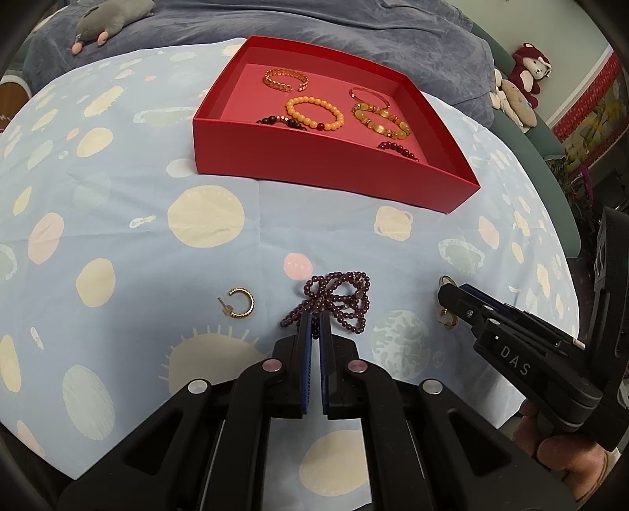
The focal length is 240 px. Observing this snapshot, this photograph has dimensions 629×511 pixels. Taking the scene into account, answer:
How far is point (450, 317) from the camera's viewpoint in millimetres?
172

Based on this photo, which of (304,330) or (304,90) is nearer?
(304,330)

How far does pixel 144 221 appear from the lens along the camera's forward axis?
0.436 feet

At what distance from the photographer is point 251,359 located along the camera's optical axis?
0.12m

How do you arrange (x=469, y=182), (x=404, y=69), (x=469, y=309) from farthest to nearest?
(x=404, y=69) → (x=469, y=182) → (x=469, y=309)

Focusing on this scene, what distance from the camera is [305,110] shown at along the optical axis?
0.23 meters

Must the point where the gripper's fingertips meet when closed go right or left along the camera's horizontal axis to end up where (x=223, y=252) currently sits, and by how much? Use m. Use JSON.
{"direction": "left", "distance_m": 0.056}

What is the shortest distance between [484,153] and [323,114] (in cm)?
35.6

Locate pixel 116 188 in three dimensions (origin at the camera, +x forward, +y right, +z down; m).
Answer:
(0.134, -0.153, -0.051)

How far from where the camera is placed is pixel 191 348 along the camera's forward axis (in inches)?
4.48

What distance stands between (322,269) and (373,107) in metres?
0.24

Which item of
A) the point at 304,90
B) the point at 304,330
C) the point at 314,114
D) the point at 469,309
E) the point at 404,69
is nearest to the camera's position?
the point at 304,330

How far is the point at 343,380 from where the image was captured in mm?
75

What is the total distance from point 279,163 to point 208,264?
0.272 ft

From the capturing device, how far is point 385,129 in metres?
0.25

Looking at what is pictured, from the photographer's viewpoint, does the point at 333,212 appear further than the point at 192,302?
Yes

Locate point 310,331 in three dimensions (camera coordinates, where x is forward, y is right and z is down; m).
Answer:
(0.106, -0.002, 0.034)

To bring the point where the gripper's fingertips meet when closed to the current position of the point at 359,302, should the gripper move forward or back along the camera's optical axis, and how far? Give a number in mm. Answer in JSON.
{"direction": "forward", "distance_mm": 23}

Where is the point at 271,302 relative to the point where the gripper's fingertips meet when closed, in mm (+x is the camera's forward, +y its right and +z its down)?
(8, -26, -7)

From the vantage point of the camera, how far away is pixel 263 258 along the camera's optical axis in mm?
148

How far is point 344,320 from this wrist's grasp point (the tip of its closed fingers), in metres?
0.02

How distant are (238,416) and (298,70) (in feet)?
1.26

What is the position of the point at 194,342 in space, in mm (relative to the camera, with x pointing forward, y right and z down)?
(116, -67, 48)

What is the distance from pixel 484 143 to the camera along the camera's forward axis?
1.305 ft

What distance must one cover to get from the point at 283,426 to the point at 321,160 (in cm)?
16.9

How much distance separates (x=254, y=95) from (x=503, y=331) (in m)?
0.30
